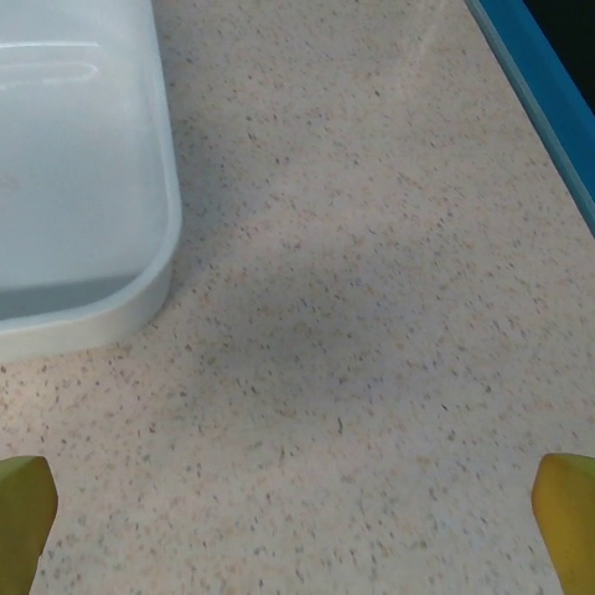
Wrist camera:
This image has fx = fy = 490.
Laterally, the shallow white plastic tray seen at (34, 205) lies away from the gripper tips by 14.4 cm to the left.
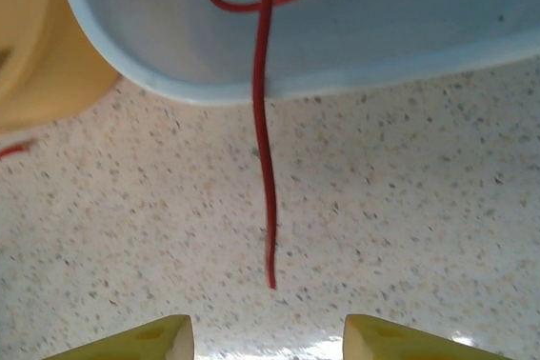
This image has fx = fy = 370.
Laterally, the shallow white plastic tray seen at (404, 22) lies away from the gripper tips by 5.4 cm to the right.
